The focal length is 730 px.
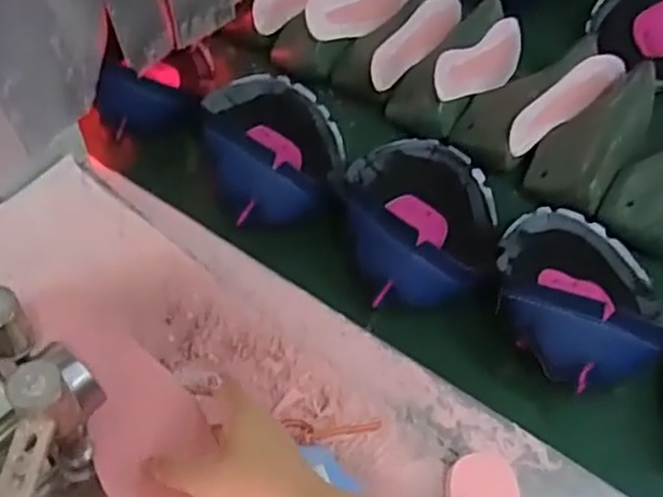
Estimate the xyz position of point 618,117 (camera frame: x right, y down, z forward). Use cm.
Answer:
(32.9, -14.8, 85.5)

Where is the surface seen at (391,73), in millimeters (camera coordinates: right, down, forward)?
(73, -212, 913)

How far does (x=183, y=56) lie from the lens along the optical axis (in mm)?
983

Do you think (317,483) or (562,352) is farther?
(562,352)

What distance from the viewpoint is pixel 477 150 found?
871mm

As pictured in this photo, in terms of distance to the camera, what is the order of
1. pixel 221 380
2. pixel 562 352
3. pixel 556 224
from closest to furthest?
pixel 221 380 < pixel 562 352 < pixel 556 224

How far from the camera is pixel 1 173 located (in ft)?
2.48

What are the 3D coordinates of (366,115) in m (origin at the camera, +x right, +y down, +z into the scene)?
(0.043, -0.165, 0.928)

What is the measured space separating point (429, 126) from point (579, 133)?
0.17 metres

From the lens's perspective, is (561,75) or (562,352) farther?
(561,75)

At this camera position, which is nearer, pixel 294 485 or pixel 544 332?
pixel 294 485

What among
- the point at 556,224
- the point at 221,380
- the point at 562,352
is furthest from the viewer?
the point at 556,224

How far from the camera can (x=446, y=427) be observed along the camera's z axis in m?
0.65

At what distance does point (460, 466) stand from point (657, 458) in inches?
7.79

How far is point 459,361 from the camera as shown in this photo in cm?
71.1

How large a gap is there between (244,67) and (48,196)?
37.6 centimetres

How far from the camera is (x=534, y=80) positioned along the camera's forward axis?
909 millimetres

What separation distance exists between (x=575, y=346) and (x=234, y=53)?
63.3 cm

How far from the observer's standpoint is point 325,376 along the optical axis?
65.8 cm

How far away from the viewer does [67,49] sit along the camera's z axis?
758 mm

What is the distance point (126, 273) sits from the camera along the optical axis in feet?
2.40

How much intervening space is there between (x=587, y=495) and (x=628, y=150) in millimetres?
418

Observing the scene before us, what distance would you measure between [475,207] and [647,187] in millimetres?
186
